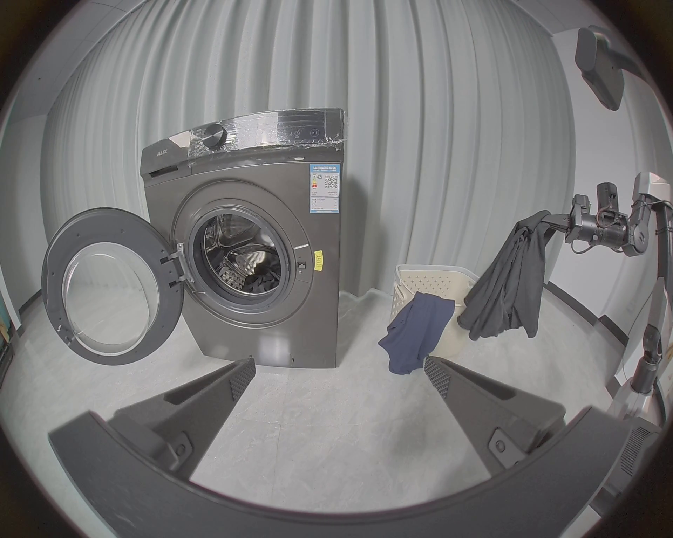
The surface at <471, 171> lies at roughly 817mm from the camera.
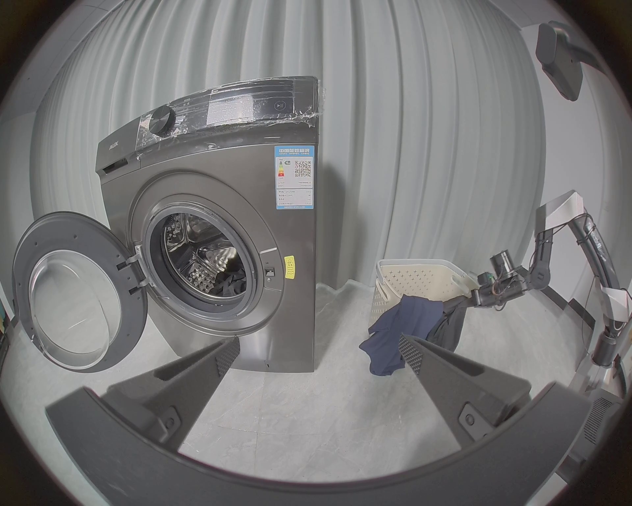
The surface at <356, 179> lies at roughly 807mm from the camera.
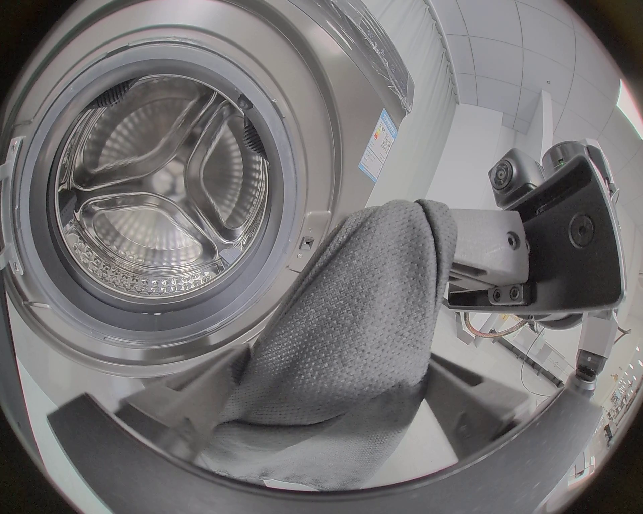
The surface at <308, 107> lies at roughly 157mm from the camera.
